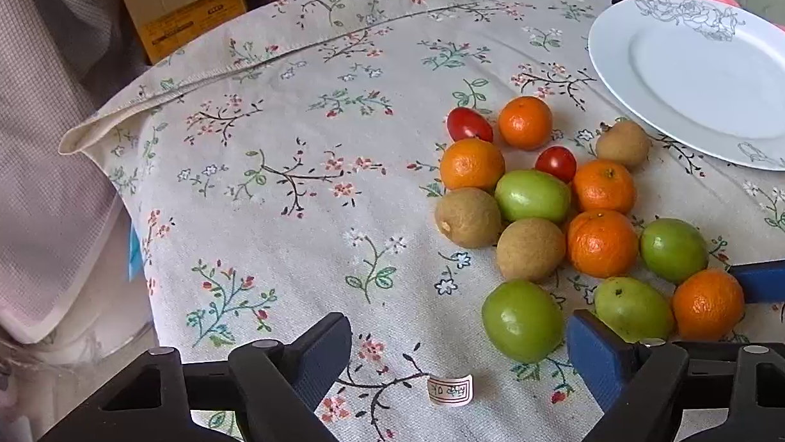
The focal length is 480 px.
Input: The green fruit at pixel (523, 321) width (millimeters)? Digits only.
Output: 28
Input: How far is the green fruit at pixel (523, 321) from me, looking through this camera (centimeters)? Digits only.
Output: 17.0
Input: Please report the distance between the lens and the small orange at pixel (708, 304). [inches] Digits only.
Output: 6.6
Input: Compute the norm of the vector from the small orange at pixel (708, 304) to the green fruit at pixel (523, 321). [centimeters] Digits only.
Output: 7.4
